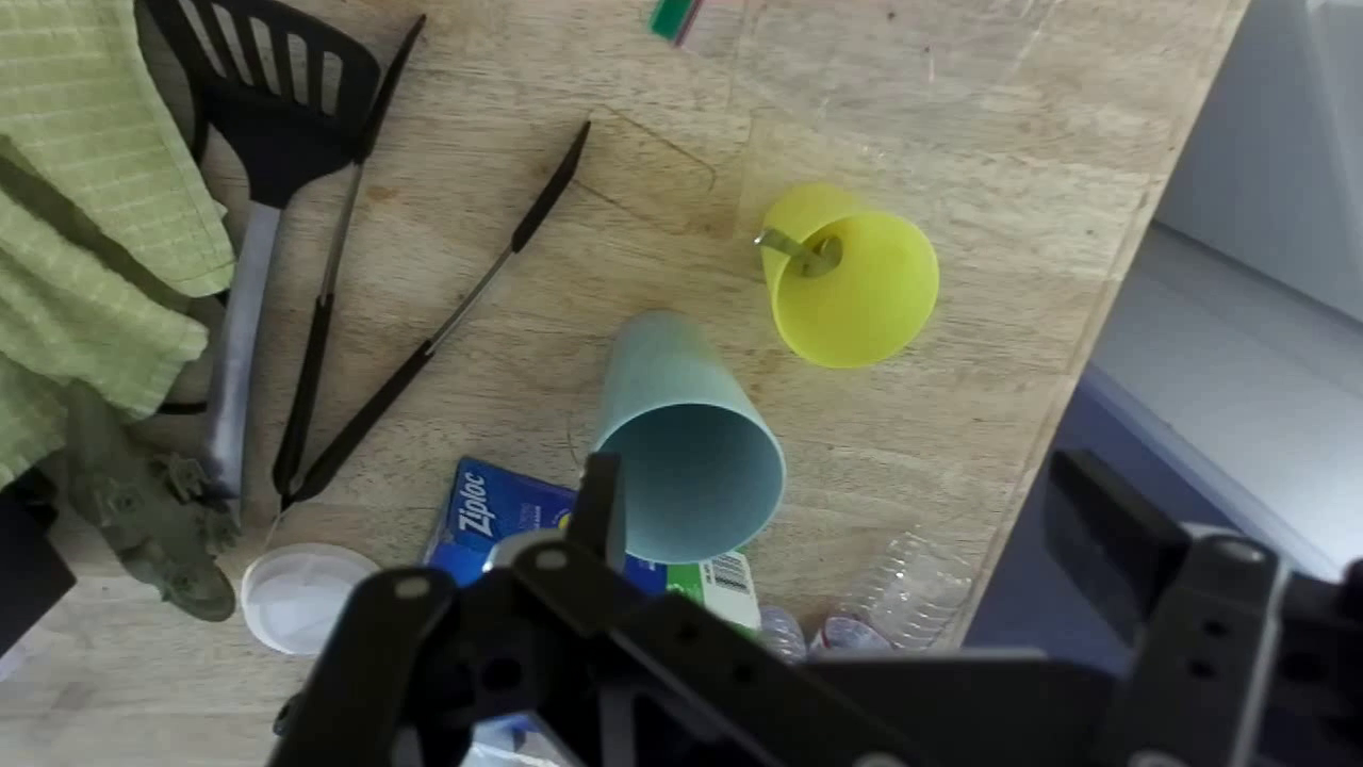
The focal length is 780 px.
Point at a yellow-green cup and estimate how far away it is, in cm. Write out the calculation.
Pixel: (849, 312)
Edge pixels: (803, 357), (874, 209)
Apparent size = sqrt((874 - 803)^2 + (357 - 209)^2) = 164 px
Actual size: about 7.4 cm
Depth = focal length * actual size / apparent size = 780 * 7.4 / 164 = 35.2 cm
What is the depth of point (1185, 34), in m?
0.393
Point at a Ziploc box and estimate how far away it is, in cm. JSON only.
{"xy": [504, 504], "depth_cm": 45.0}
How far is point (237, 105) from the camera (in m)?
0.350
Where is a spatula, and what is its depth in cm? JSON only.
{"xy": [291, 129], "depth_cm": 36.0}
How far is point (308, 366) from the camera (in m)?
0.411
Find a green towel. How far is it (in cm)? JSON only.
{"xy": [115, 246], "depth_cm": 36.6}
